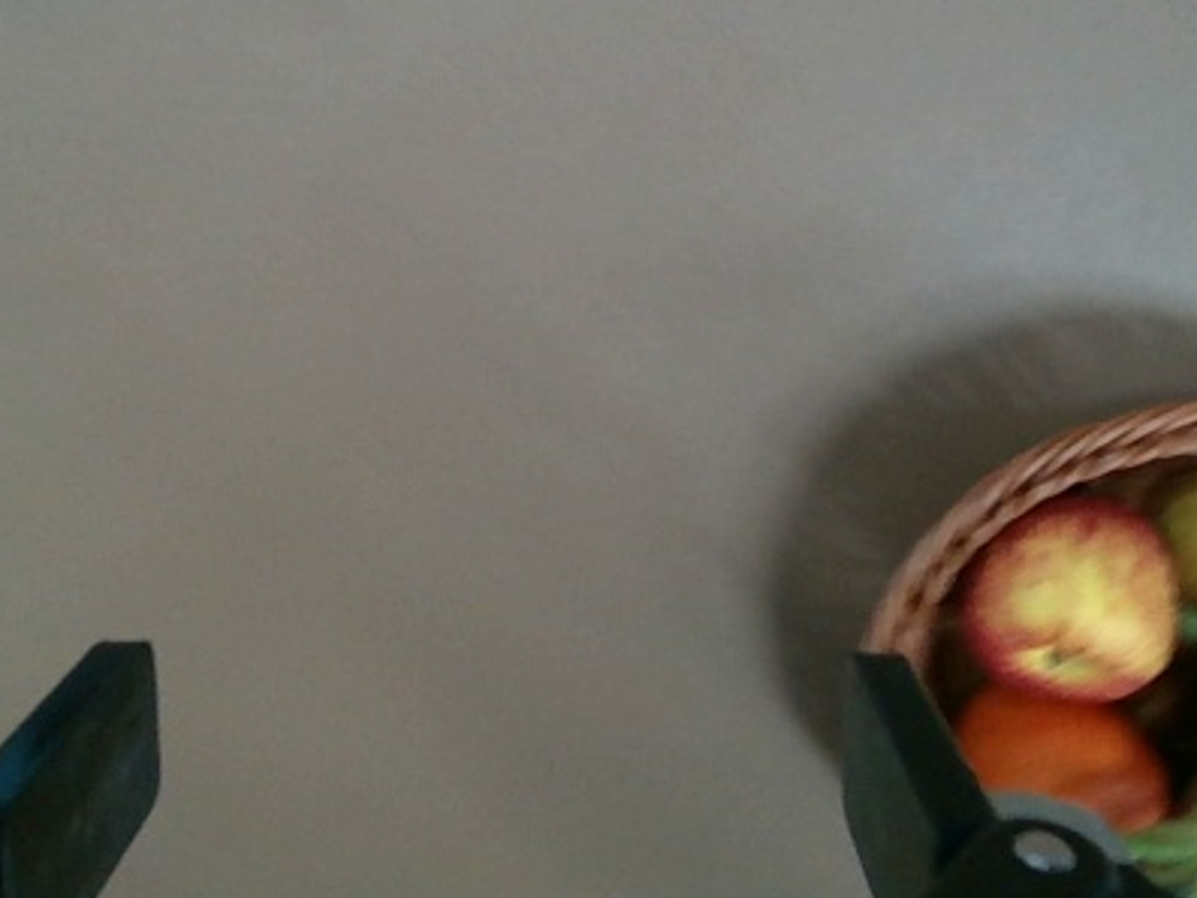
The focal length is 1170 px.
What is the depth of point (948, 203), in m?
0.444
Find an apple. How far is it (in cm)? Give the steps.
Pixel: (1071, 589)
Endpoints: (963, 599), (1177, 599)
Size in the image = 1177 - 963 = 214 px
Actual size ≈ 7.0 cm
Depth = focal length * actual size / size in the image = 1170 * 7.0 / 214 = 38.3 cm
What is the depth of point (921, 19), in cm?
42.9
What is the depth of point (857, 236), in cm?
44.9
